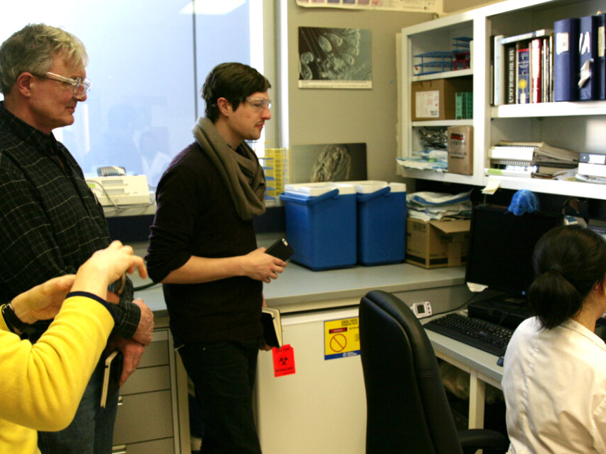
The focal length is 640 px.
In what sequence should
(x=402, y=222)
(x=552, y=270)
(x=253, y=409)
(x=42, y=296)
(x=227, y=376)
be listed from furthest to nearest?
1. (x=402, y=222)
2. (x=253, y=409)
3. (x=227, y=376)
4. (x=552, y=270)
5. (x=42, y=296)

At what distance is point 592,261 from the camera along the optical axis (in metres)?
1.38

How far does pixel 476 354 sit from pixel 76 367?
1.54 meters

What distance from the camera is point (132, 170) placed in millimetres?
2981

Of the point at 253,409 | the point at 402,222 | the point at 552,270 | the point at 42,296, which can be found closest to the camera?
the point at 42,296

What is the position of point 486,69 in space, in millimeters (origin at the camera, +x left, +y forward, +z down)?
(-745, 2593, -641)

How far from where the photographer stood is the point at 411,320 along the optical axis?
120cm

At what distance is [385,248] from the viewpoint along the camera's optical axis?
2854mm

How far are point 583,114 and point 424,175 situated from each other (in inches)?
36.8

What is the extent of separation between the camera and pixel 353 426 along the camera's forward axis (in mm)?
2549

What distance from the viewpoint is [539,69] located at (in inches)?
92.8

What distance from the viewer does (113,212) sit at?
109 inches

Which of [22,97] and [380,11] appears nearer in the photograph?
[22,97]

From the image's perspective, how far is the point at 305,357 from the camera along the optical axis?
2.44 metres

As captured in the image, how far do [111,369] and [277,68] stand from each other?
1.92 metres

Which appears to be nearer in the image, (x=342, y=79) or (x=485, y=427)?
(x=485, y=427)

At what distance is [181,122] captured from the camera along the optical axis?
3052 mm

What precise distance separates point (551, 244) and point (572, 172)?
39.8 inches

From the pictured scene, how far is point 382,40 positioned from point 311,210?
3.46 ft

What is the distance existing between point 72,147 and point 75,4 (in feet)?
2.12

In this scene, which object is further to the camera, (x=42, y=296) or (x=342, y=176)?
(x=342, y=176)

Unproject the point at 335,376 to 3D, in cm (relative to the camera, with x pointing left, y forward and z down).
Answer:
(-12, 250, 58)

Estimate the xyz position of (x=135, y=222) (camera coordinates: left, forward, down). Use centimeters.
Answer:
(74, 281, -2)
